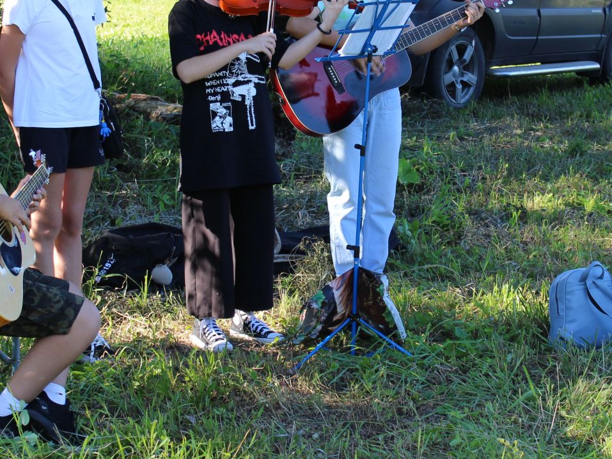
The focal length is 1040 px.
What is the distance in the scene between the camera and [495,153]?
7198 millimetres

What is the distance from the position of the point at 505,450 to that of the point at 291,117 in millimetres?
1633

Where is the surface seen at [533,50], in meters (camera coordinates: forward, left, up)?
(9.14, -2.03, 1.59)

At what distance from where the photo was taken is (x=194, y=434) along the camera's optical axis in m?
3.59

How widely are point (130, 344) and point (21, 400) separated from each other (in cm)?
102

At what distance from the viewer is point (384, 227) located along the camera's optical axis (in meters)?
4.60

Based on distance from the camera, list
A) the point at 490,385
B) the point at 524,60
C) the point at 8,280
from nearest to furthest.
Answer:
the point at 8,280
the point at 490,385
the point at 524,60

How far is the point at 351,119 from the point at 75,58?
116 cm

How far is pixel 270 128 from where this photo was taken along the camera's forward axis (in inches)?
170

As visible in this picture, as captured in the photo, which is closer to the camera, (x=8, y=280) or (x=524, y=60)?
(x=8, y=280)

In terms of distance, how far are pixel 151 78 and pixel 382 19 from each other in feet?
15.4

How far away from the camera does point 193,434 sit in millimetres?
3577

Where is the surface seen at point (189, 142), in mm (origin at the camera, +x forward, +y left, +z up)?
(4249, 475, 358)

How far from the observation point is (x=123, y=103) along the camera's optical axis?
760 centimetres

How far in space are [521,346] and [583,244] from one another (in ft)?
4.82

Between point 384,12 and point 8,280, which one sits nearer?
point 8,280

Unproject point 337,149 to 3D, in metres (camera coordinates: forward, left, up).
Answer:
(4.49, -0.14, 0.35)

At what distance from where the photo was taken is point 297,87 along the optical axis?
433 cm

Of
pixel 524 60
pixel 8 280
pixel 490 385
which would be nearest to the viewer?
pixel 8 280

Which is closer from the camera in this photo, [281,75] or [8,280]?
[8,280]

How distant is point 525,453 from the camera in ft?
11.4

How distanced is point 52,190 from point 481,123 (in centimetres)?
467

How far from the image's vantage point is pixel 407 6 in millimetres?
4387
